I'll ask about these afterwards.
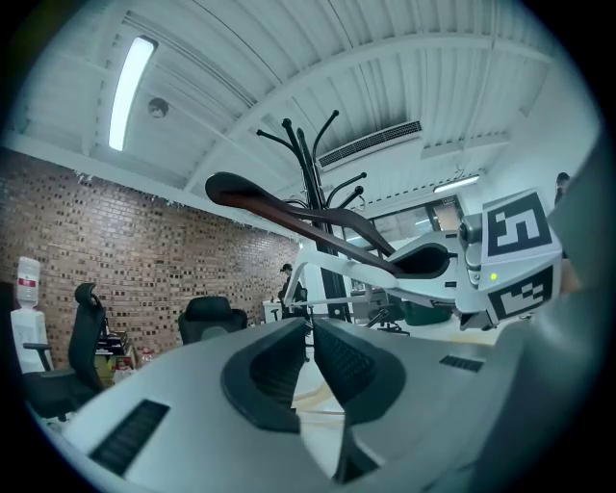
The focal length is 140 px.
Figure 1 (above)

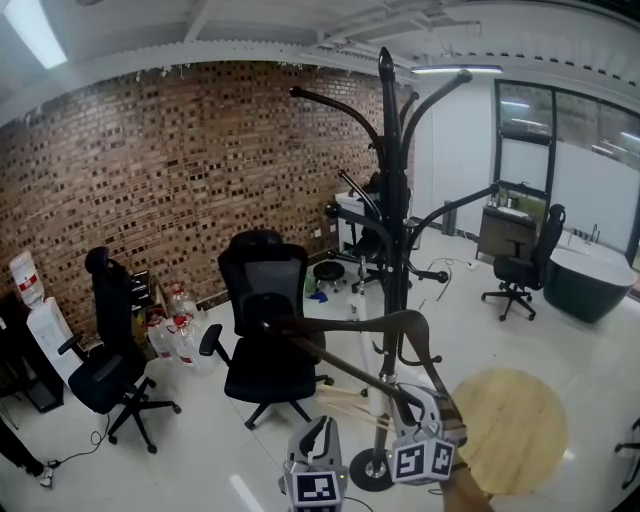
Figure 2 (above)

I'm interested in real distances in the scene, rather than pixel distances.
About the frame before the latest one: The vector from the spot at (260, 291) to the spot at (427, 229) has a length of 18.8 feet.
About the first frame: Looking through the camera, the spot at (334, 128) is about 6.2 feet away.
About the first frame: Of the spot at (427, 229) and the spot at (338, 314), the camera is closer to the spot at (338, 314).
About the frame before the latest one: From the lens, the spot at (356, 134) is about 6.6 feet away.
